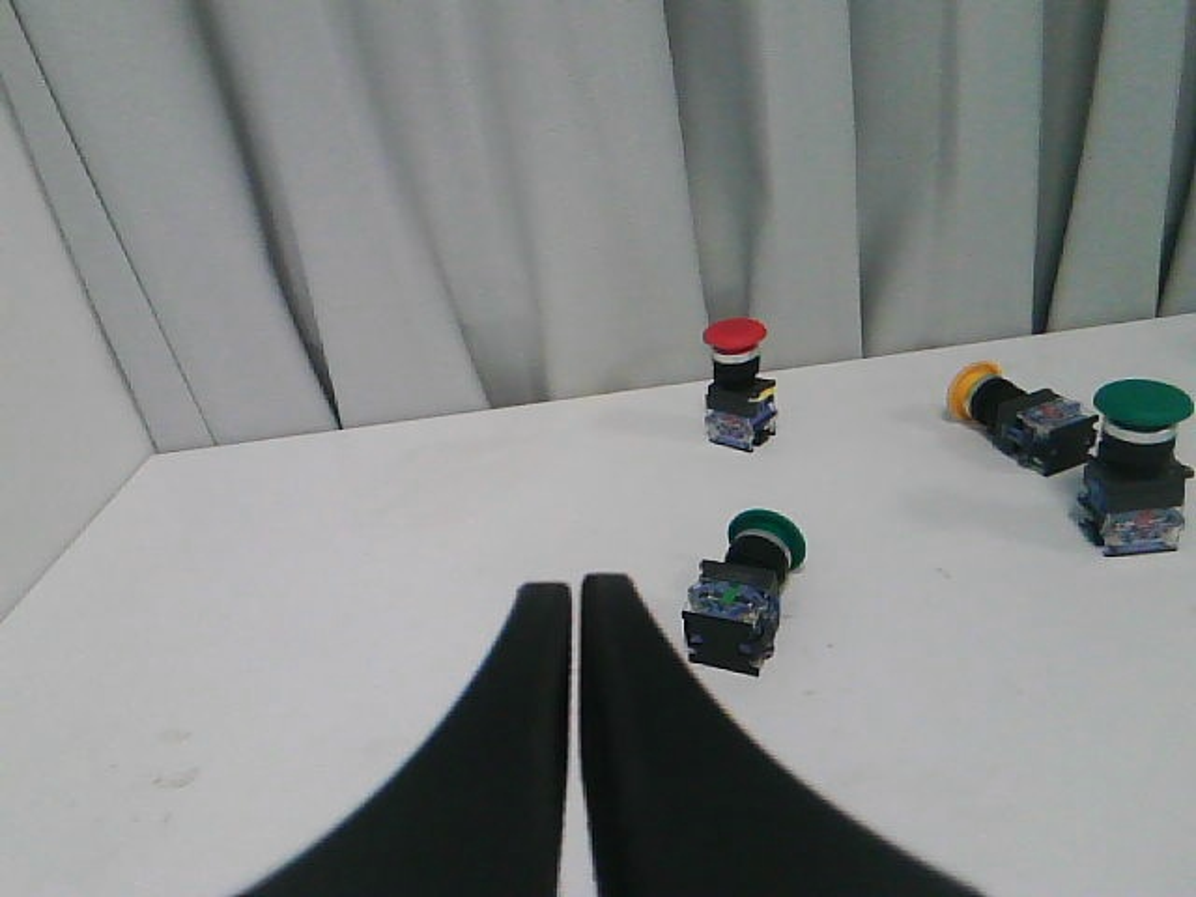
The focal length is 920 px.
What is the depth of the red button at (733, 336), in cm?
54.9
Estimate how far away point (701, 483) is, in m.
0.55
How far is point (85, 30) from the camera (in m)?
0.56
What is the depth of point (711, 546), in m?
0.50
